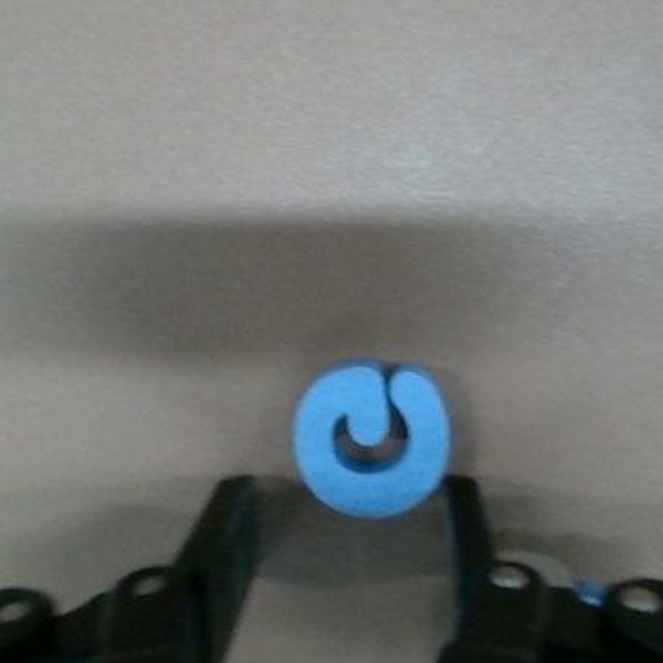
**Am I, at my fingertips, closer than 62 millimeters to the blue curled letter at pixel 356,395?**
Yep

